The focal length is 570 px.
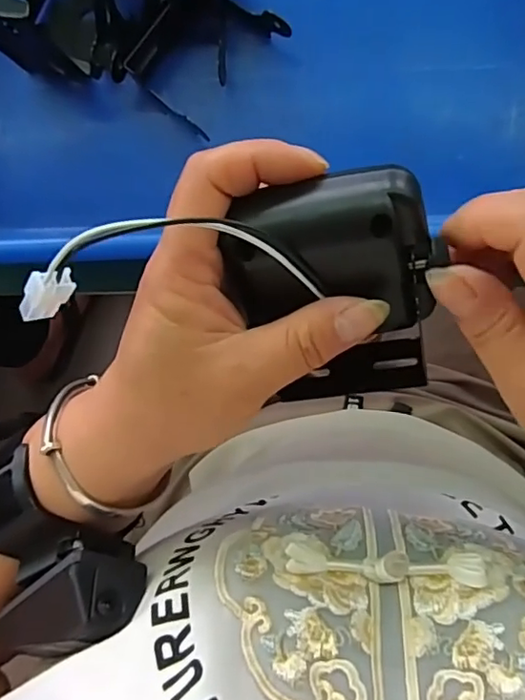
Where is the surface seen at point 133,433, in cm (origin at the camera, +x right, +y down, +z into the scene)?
(-4.5, 2.9, 21.1)

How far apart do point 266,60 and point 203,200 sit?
0.494ft

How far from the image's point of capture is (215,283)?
0.639 feet

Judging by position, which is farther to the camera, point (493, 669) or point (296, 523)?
point (296, 523)

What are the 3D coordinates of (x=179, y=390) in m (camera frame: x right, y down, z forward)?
(-0.027, 0.013, 0.196)

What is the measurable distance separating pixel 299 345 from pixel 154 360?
4.9 cm

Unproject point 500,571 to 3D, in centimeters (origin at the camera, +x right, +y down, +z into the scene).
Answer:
(9.5, 8.7, 22.9)

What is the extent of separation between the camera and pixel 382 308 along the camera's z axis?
7.51 inches

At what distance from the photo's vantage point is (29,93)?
0.984ft

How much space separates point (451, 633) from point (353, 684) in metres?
0.040

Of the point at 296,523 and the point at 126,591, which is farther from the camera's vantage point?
the point at 296,523

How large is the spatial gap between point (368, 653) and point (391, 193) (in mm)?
159

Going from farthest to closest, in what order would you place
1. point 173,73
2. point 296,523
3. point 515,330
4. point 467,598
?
point 173,73
point 296,523
point 467,598
point 515,330

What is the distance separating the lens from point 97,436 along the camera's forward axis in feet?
0.728

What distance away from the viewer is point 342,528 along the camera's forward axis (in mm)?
255

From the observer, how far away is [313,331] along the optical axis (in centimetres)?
19.2

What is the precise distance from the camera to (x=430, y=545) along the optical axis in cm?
24.3

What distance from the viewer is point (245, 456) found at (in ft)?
1.344

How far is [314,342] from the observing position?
7.59 inches

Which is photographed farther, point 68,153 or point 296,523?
point 68,153

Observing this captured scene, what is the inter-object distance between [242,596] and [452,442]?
222 mm

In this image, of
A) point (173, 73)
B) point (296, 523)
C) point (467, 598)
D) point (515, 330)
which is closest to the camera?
point (515, 330)

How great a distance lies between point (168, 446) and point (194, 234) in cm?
7.7
